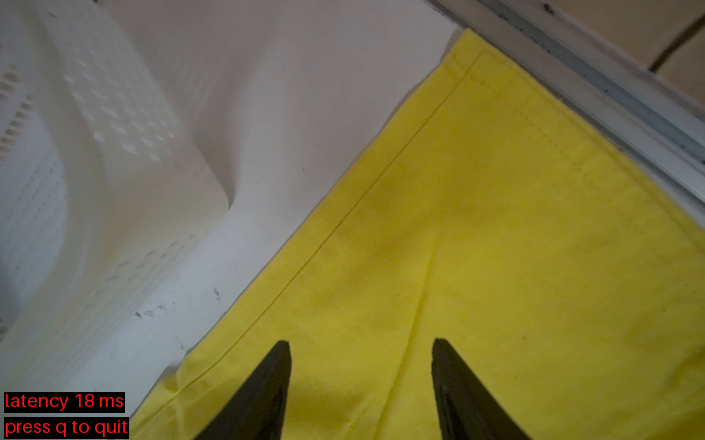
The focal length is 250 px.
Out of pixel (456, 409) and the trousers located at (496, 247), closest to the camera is pixel (456, 409).
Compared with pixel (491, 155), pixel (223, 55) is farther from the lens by 5.0 centimetres.
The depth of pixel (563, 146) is 13.1 centimetres.
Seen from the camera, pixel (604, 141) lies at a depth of 12.6 centimetres.
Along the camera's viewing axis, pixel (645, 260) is 12.1 centimetres out.
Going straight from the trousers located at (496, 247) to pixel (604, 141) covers 7.2 centimetres.
